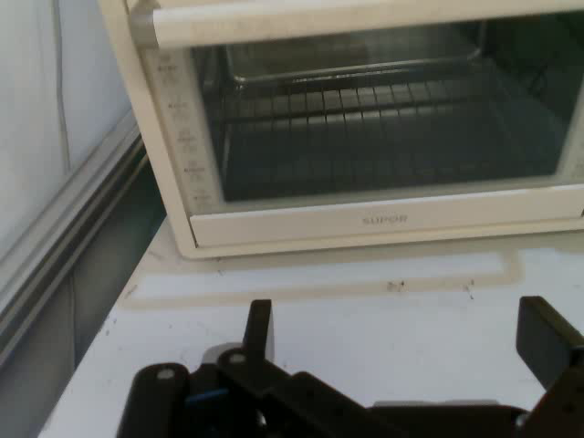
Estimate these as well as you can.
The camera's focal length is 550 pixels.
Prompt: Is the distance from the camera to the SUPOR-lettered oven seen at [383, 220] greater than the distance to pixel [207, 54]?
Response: yes

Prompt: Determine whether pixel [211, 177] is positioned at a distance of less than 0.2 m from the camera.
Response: no

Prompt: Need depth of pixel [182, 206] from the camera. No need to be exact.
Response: The camera is separated from pixel [182, 206] by 54 cm.

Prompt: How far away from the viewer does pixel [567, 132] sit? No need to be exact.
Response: In camera coordinates, pixel [567, 132] has a depth of 51 cm.

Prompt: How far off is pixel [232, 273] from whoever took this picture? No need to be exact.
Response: From the lens, pixel [232, 273] is about 58 cm away.

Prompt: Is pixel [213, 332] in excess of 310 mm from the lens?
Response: yes

